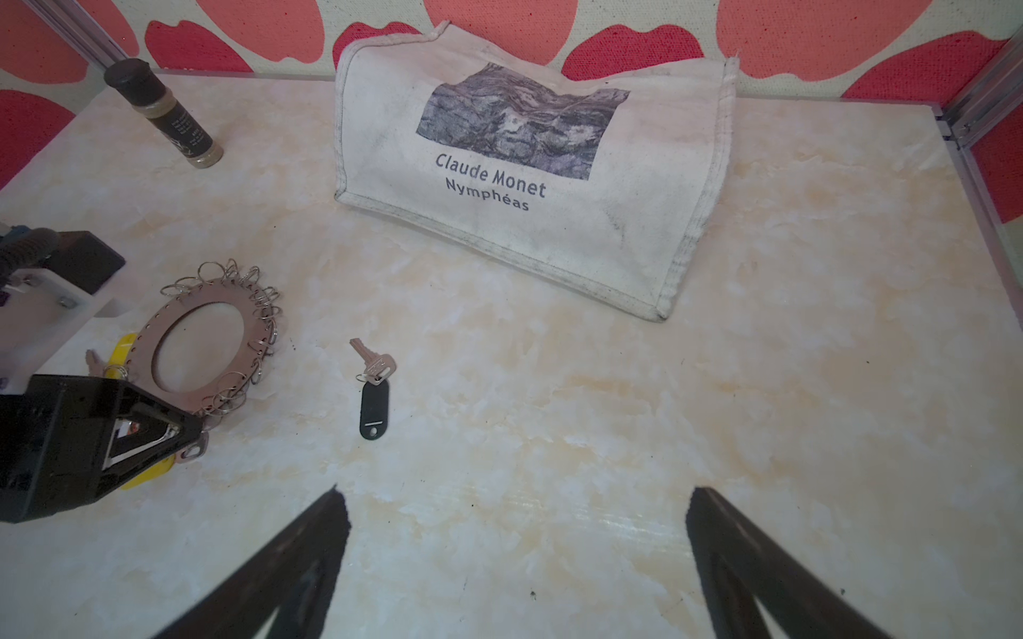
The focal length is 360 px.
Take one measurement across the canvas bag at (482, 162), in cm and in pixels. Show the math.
Physical size ≈ 35.4 cm
Opposite edges: (335, 144), (719, 192)
Size in the image = √((719 − 335)² + (192 − 144)²) = 387 px
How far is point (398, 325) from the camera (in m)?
0.33
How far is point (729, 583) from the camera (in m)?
0.08
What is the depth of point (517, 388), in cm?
29.5
